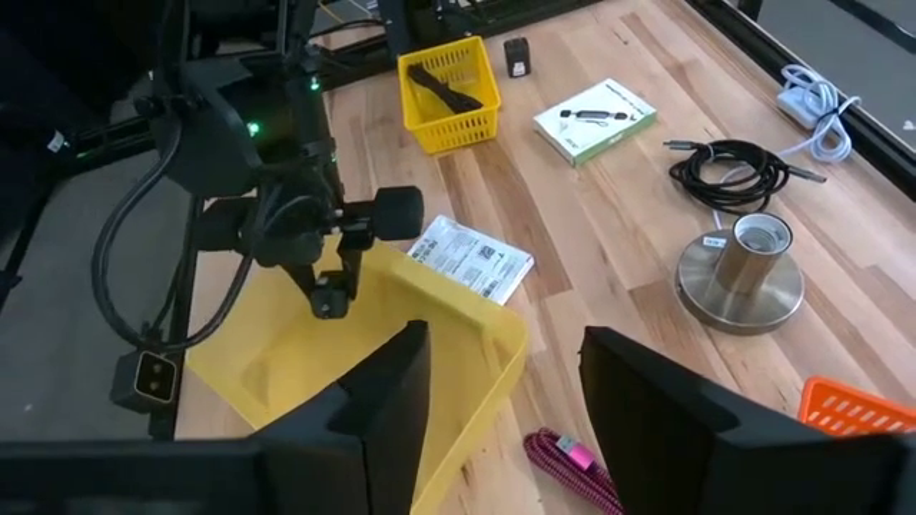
If the end effector should aim straight at the yellow bin near 278,352, what in-plane move is needed, in inches? Return JSON. Count right and up as positive. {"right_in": -8.0, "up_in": -7.8}
After a 15 inches push forward along its pointing axis, is the end effector still shy of the yellow bin near 278,352? Return JSON. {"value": false}
